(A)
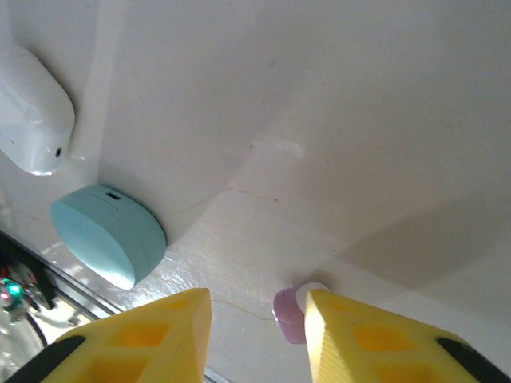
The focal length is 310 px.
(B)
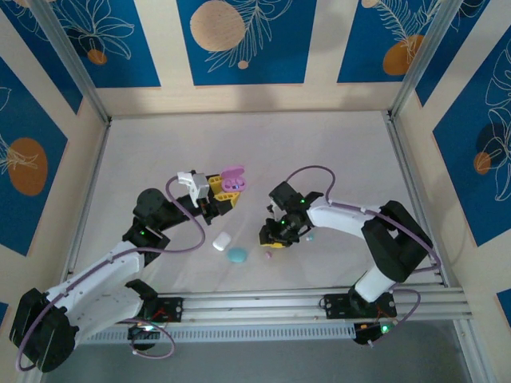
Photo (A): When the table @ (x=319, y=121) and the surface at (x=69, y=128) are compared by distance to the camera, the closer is the table @ (x=319, y=121).
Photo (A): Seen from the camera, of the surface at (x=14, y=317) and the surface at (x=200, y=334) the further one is the surface at (x=14, y=317).
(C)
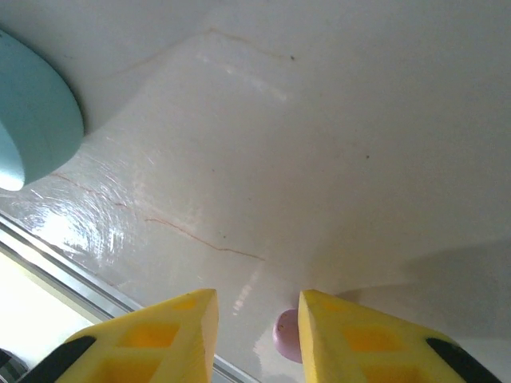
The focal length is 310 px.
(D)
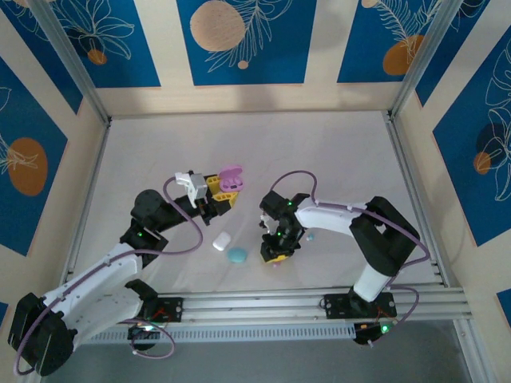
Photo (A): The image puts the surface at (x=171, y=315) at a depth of 3 inches.
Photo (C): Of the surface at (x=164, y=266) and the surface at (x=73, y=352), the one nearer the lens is the surface at (x=73, y=352).
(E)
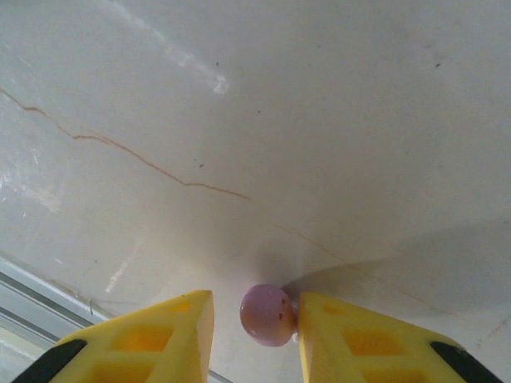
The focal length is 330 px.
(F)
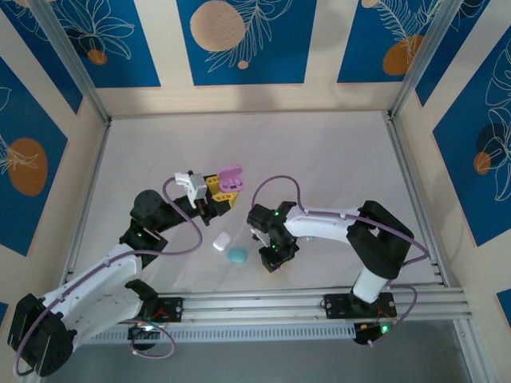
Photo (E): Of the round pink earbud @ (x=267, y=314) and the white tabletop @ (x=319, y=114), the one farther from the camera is the round pink earbud.
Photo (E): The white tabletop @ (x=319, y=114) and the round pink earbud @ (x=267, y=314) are 2 inches apart.
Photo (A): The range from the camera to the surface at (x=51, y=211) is 6 inches.
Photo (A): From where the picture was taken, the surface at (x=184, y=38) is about 4 inches away.
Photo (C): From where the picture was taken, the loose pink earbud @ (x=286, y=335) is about 4 inches away.
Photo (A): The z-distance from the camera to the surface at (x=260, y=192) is 4 inches.
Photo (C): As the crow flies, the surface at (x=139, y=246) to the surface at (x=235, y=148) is 3 inches.
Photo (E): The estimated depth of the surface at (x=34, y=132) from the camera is 3 inches.
